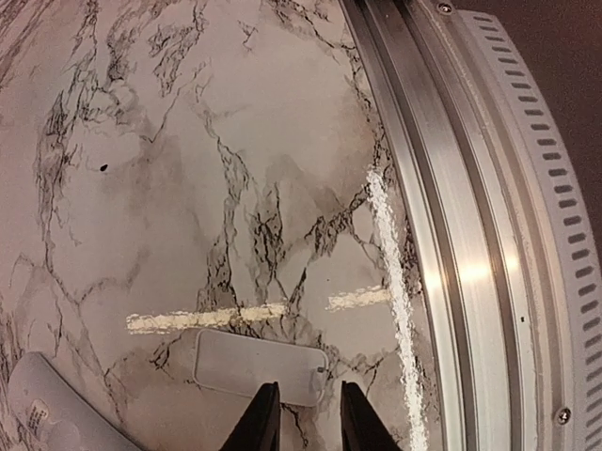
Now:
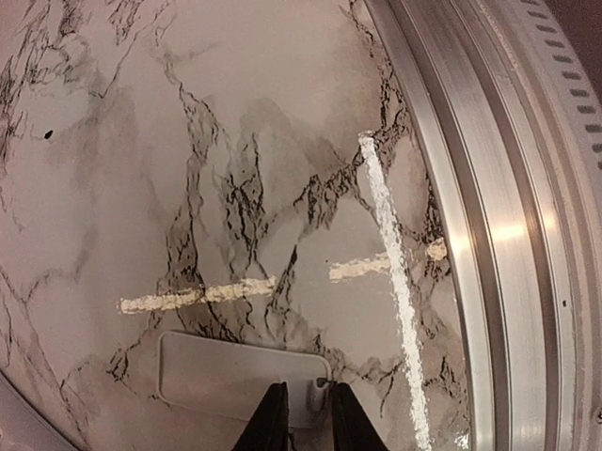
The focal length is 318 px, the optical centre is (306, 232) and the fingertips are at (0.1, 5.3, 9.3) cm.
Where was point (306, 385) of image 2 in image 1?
[309, 373]
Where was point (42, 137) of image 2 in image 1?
[98, 169]
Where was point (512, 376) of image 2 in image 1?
[475, 376]
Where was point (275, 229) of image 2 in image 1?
[290, 255]
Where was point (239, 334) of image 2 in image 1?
[260, 332]
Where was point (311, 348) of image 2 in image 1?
[314, 344]
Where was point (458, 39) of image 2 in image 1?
[439, 101]
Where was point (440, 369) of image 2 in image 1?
[414, 366]
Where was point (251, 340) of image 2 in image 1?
[269, 337]
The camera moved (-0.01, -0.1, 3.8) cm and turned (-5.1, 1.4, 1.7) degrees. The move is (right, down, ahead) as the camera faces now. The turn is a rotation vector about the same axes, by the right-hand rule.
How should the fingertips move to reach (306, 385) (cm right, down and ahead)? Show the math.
Same point in image 1: (309, 373)
Lens distortion: significant, but it mostly cancels in the depth
Without the rotation = (309, 373) rotated by (5.1, -1.4, -1.7) degrees = (305, 340)
Parallax in y = 340 - 385 = -45 px
Pixels from centre = 340 - 232 = 108 px
Depth = (focal length * move down - pixels from centre * move ahead) / parallax = (318 * (-0.1) - 108 * 3.8) / (-45) = (-31.8 - 410.4) / (-45) = -442.2 / (-45) = 9.8 cm
Right of the camera: about 0.0 cm
Down from the camera: about 5.1 cm
Offset = (right, down, depth) - fingertips = (0.0, 5.1, 9.8) - (0.1, 5.3, 9.3) = (-0.1, -0.2, 0.5) cm
Between the fingers? maybe
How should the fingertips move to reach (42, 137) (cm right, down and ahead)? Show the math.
Same point in image 1: (98, 169)
Lens distortion: too large to triangulate
Depth: about 11.2 cm
Right of the camera: about -12.7 cm
Down from the camera: about -4.6 cm
Offset = (right, down, depth) - fingertips = (-12.7, -4.6, 11.2) - (0.1, 5.3, 9.3) = (-12.8, -9.9, 1.9) cm
Between the fingers? no
